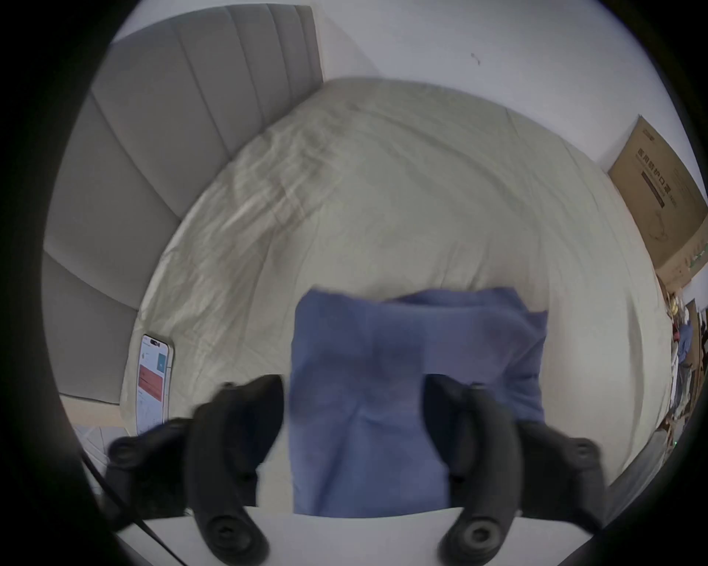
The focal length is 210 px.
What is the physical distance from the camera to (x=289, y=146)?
329mm

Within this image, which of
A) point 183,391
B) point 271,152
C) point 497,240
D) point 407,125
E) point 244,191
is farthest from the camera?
point 407,125

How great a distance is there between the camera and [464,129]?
0.412 meters

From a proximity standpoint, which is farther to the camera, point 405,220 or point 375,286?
point 405,220

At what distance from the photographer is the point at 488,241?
0.778 ft

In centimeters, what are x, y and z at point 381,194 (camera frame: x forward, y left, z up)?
(26.4, -3.7, 12.0)

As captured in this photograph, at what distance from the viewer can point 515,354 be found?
163 millimetres

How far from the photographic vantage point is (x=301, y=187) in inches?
10.64

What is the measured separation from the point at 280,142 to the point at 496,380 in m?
0.508

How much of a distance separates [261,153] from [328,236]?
10.08 inches

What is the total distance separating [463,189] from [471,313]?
0.211m

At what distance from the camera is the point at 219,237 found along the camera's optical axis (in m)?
0.233

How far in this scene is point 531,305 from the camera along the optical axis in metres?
0.199

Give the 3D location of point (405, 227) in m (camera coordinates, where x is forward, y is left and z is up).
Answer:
(0.241, -0.061, 0.068)

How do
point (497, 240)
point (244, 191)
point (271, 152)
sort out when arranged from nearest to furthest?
1. point (497, 240)
2. point (244, 191)
3. point (271, 152)

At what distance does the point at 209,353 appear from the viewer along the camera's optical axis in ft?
0.609

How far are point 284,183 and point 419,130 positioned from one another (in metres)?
0.329

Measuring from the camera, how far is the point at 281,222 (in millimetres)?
241

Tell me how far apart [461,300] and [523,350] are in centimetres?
8.9

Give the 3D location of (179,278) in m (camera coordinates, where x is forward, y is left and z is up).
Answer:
(0.227, 0.246, 0.007)

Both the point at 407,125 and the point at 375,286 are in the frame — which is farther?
the point at 407,125

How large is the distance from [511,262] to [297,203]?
29.4 cm

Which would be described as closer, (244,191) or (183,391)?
(183,391)
